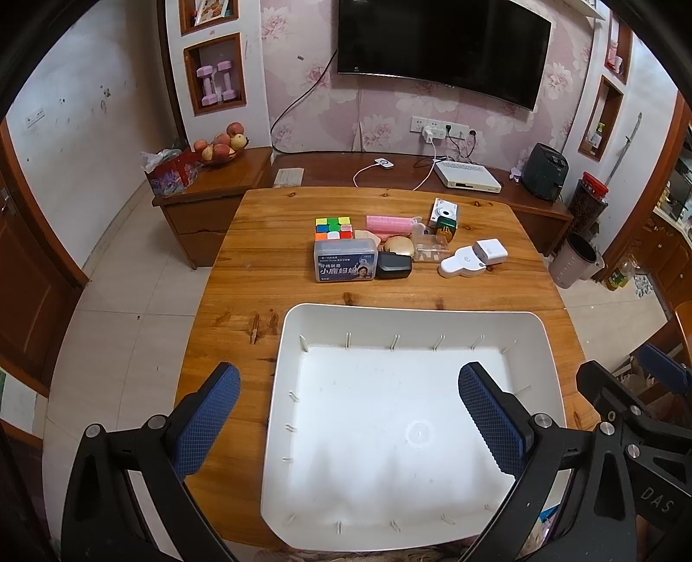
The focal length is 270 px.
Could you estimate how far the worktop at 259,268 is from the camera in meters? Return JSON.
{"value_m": 0.412}
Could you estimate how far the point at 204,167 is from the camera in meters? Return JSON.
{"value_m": 1.000}
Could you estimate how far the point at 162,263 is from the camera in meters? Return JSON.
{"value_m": 1.285}
